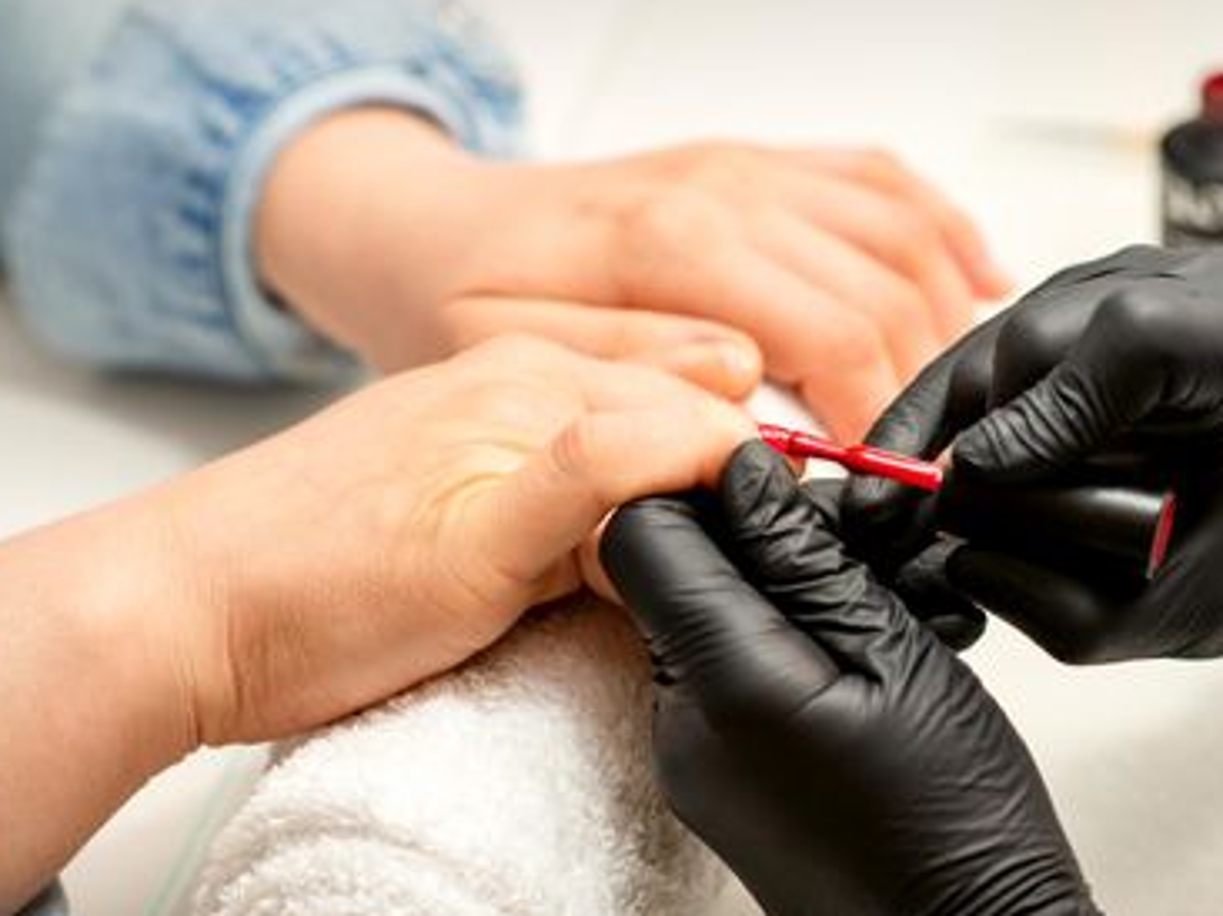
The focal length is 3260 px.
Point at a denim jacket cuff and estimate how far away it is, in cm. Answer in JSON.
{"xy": [248, 192], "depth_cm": 77.8}
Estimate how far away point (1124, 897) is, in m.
0.64
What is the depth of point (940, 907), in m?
0.58
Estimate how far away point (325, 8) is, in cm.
80.1
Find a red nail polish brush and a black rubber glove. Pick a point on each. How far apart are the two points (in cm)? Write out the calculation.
Red nail polish brush: pixel (1040, 506), depth ≈ 59.2 cm
Black rubber glove: pixel (1144, 422), depth ≈ 59.4 cm
Difference in the image plane ≈ 2.4 cm
Depth difference = 59.4 − 59.2 = 0.2 cm
Straight-line distance = √(difference in the image plane² + depth difference²) = √(2.4² + 0.2²) = 2.4 cm
